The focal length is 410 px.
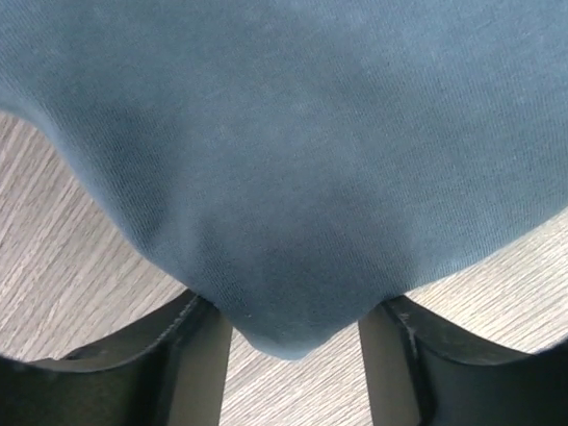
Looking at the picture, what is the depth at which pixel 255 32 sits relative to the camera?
92mm

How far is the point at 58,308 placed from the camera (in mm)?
163

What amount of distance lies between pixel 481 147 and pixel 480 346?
0.046m

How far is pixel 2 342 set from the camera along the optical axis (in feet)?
0.569

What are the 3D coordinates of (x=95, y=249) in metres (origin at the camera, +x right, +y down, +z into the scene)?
(-0.068, 0.013, 0.149)

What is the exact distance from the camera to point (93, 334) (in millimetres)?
170

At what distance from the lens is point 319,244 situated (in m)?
0.110

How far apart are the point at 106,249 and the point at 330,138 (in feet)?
0.312

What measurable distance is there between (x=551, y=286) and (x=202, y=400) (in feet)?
0.445

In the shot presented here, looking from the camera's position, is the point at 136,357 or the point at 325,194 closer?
the point at 136,357

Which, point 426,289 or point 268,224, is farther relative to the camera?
point 426,289

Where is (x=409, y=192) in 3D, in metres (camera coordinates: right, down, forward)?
(0.031, -0.005, 0.101)

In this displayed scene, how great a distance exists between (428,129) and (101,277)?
12.7cm

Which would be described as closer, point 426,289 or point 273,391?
point 426,289

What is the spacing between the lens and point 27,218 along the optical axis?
0.144 m

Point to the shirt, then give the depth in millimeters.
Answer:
(313, 160), 103 millimeters

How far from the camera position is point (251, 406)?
19.0 cm

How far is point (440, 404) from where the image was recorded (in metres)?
0.059
